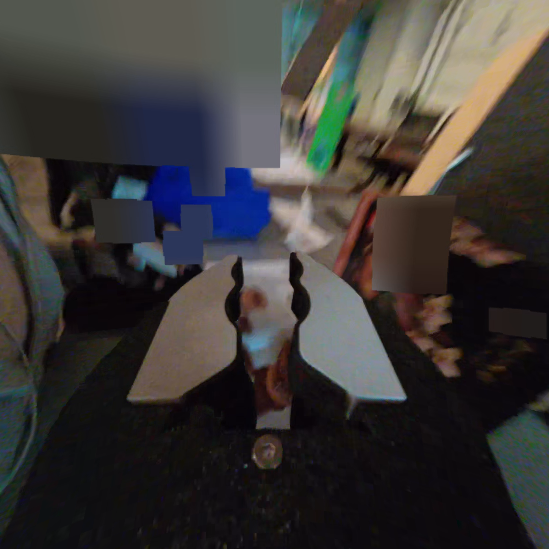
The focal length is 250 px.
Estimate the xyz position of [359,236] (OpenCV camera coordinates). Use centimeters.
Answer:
(11.7, -5.1, 35.0)

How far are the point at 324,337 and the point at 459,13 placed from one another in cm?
652.3

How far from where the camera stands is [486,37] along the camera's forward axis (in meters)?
3.90

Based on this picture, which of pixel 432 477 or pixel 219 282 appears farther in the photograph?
pixel 219 282

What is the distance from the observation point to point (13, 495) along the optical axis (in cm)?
19.2

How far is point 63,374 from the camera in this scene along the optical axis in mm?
270

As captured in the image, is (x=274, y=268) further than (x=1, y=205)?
Yes

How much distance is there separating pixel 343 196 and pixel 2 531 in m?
0.98

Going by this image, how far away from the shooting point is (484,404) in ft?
0.71

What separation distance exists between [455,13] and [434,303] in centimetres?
639.2

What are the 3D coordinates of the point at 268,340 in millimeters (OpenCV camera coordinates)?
(-9, 91, 348)

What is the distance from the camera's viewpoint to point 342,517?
0.135ft

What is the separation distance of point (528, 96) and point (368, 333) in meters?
0.40

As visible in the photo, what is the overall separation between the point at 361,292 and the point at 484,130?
25.8 centimetres

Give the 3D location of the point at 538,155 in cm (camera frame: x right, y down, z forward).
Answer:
(28.5, -12.9, 28.1)

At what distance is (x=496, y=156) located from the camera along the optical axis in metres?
0.31

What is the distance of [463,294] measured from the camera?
0.745ft

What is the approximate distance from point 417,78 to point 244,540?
6487mm

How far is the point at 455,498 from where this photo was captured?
0.143 ft

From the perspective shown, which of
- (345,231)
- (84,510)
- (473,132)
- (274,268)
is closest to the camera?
(84,510)

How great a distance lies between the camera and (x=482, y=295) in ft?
0.70

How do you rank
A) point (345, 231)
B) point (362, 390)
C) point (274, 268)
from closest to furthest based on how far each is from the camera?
point (362, 390) < point (274, 268) < point (345, 231)

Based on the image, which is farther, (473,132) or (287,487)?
(473,132)
